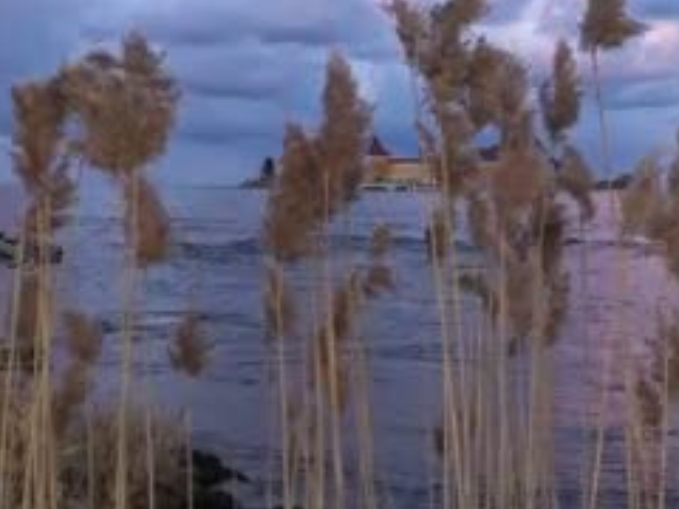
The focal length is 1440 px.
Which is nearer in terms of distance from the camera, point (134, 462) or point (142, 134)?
point (142, 134)

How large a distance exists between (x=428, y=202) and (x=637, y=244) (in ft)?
2.22

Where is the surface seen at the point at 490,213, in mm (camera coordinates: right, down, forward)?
(380, -103, 3605)

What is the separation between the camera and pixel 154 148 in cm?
255

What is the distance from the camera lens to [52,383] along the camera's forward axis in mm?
3370

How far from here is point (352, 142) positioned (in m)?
3.12

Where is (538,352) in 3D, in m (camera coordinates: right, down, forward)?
(0.51, 0.25, 3.66)

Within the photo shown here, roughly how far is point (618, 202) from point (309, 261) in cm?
99

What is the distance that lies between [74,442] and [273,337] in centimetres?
507

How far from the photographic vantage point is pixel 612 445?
12.6 metres

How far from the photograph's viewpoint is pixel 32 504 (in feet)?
11.3

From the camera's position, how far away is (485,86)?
10.4 feet

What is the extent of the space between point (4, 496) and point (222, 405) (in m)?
13.5

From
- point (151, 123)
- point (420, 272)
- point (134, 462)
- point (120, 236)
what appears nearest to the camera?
point (151, 123)

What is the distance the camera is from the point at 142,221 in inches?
118

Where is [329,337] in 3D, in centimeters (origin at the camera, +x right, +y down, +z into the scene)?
(-2, 20, 358)

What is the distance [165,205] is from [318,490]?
95 cm

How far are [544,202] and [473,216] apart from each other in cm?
22

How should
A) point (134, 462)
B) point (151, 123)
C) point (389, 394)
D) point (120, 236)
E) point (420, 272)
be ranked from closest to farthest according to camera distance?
point (151, 123), point (120, 236), point (134, 462), point (389, 394), point (420, 272)

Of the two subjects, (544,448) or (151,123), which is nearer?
(151,123)

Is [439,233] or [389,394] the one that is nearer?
[439,233]

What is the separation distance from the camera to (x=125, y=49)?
283 cm

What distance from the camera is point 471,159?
11.4ft
